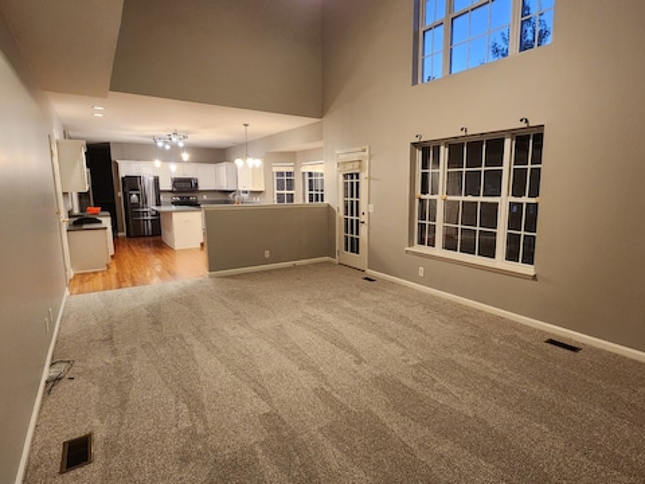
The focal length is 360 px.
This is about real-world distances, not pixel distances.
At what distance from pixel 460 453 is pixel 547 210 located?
8.15 ft

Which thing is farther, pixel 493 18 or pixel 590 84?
pixel 493 18

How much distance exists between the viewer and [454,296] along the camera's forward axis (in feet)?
14.3

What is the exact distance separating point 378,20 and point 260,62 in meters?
1.93

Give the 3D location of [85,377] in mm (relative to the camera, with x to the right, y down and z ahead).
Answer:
(-1785, 1027, 2914)

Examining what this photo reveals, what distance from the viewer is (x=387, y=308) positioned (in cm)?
423

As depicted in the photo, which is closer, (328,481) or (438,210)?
(328,481)

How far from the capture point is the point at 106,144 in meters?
10.3

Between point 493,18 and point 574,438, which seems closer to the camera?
point 574,438

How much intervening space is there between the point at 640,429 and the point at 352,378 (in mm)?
1818

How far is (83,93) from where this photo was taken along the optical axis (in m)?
4.71

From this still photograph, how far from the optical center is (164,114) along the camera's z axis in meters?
6.24

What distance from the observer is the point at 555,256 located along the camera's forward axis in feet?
10.9

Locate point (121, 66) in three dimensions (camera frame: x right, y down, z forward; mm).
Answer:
(-2539, -2241, 4861)

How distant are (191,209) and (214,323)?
16.7 ft

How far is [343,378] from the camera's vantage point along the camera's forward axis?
2741 millimetres

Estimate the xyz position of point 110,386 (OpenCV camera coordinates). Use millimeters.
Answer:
(-1520, 1049, 2766)

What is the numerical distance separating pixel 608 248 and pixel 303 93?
506 cm

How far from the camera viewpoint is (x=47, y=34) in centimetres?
299

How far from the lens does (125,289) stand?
207 inches

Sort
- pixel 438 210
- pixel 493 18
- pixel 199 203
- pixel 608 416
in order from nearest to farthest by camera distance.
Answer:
1. pixel 608 416
2. pixel 493 18
3. pixel 438 210
4. pixel 199 203

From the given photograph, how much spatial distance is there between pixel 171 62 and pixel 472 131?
4.11 m

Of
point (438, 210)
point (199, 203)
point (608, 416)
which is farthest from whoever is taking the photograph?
point (199, 203)
